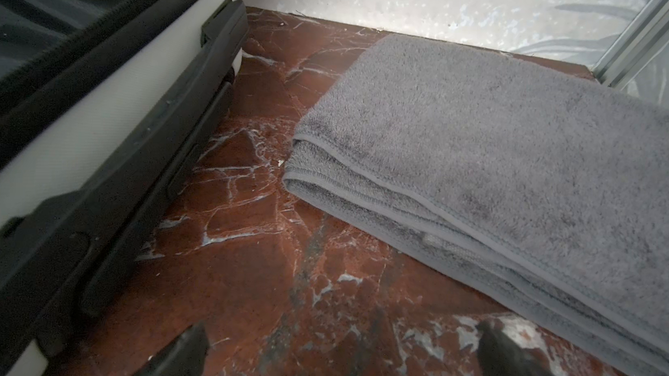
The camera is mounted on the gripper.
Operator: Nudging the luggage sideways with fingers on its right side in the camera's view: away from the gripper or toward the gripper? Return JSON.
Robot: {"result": "away from the gripper"}
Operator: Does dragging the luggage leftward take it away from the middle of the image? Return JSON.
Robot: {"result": "yes"}
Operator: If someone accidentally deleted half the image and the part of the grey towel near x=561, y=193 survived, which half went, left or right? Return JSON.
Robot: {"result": "left"}
